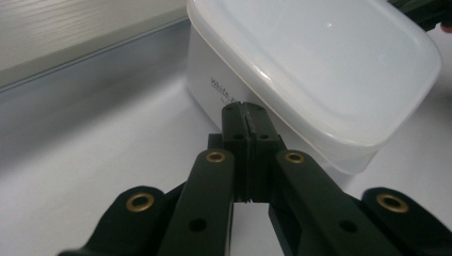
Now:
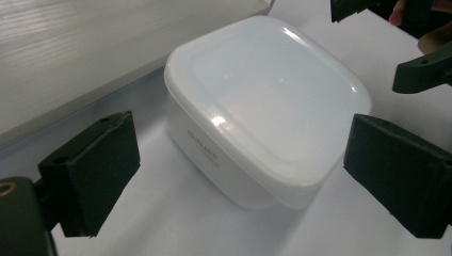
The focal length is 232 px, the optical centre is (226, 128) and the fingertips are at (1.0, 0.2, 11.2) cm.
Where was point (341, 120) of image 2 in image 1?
[405, 77]
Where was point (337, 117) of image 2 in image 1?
[399, 74]
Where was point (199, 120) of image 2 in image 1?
[228, 54]
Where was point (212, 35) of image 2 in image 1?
out of view
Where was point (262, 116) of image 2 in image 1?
[305, 60]
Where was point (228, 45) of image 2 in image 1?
out of view
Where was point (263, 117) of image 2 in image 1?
[307, 61]
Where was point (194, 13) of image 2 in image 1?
out of view
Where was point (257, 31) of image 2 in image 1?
out of view
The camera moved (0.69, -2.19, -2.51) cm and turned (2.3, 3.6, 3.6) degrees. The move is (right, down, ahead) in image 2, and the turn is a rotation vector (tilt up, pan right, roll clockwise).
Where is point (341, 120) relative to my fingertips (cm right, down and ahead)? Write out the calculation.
In image 1: (405, 77)
Lens distortion: small
With the camera's turn undone = (405, 77) rotated by (-2.3, -3.6, -3.6) degrees = (378, 79)
Parallax in y = 79 − 120 = -41 px
Pixels from centre = 79 − 128 = -49 px
Depth = (focal length × move down − pixels from centre × move ahead) / parallax = (232 × (-2.19) − (-49) × (-2.51)) / (-41) = (-508.08 − 122.99) / (-41) = -631.07 / (-41) = 15.4 cm
Right of the camera = (x − centre x) × depth / focal length = (341 − 226) × 15.4 / 232 = 7.6 cm
Down from the camera = (y − centre y) × depth / focal length = (120 − 128) × 15.4 / 232 = -0.5 cm
Offset = (right, down, depth) − fingertips = (7.6, -0.5, 15.4) − (1.0, 0.2, 11.2) = (6.6, -0.7, 4.2) cm
If I closed now, would that point be between the fingertips? no
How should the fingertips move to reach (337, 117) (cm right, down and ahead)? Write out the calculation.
In image 1: (399, 74)
Lens distortion: small
With the camera's turn undone = (399, 74) rotated by (-2.3, -3.6, -3.6) degrees = (373, 76)
Parallax in y = 76 − 117 = -41 px
Pixels from centre = 76 − 128 = -52 px
Depth = (focal length × move down − pixels from centre × move ahead) / parallax = (232 × (-2.19) − (-52) × (-2.51)) / (-41) = (-508.08 − 130.52) / (-41) = -638.6 / (-41) = 15.6 cm
Right of the camera = (x − centre x) × depth / focal length = (337 − 226) × 15.6 / 232 = 7.5 cm
Down from the camera = (y − centre y) × depth / focal length = (117 − 128) × 15.6 / 232 = -0.7 cm
Offset = (right, down, depth) − fingertips = (7.5, -0.7, 15.6) − (1.0, 0.2, 11.2) = (6.5, -0.9, 4.4) cm
If I closed now, would that point be between the fingertips? no
